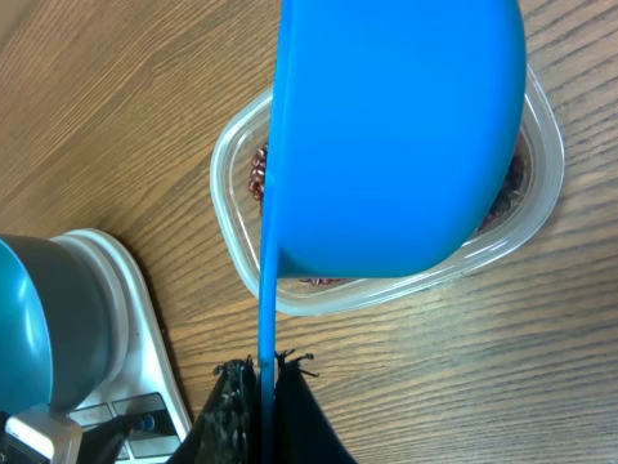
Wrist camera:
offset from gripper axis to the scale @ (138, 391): 12 cm left; 20 cm down
